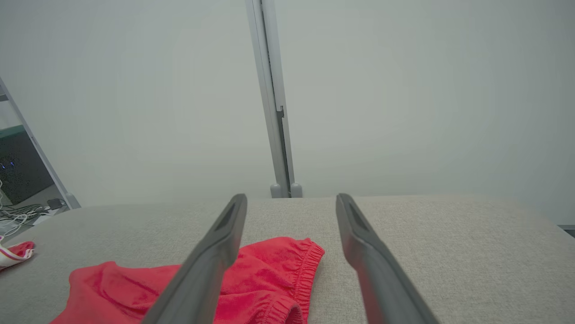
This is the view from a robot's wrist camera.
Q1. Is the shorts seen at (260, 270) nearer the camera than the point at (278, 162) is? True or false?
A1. true

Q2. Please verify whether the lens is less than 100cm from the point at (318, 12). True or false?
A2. true

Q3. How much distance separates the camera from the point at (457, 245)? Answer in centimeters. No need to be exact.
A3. approximately 29cm

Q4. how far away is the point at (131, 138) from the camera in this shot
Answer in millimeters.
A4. approximately 803mm

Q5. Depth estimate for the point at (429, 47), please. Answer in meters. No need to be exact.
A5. approximately 0.54m

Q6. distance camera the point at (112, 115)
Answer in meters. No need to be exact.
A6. approximately 0.77m

